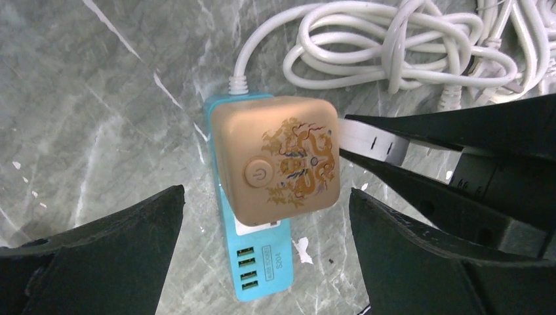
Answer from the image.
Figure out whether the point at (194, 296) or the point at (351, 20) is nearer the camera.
point at (351, 20)
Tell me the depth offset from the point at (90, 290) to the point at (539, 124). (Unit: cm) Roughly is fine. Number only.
2
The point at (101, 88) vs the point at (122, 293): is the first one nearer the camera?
nope
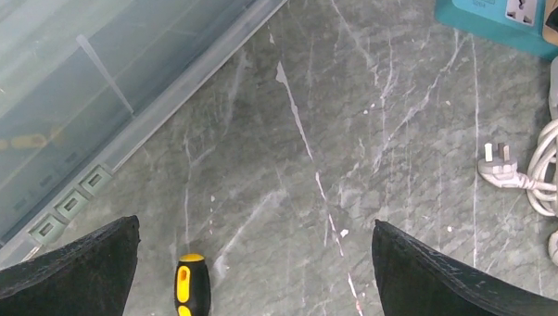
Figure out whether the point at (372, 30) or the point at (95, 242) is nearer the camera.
point at (95, 242)
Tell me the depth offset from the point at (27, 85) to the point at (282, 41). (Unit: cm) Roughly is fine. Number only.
24
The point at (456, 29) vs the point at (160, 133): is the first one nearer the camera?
nope
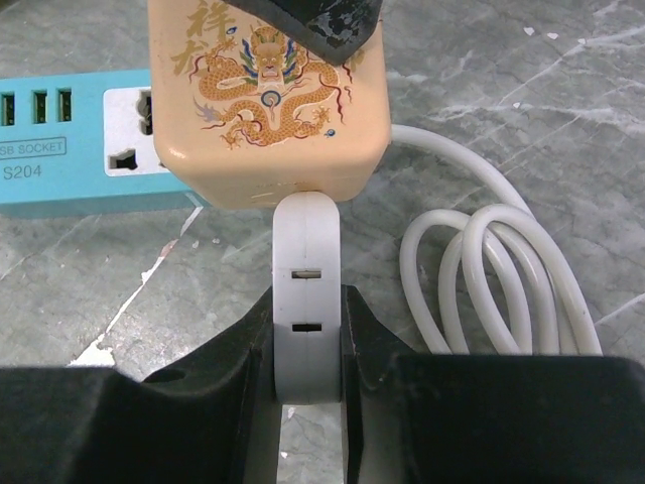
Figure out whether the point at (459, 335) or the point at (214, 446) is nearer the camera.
point at (214, 446)
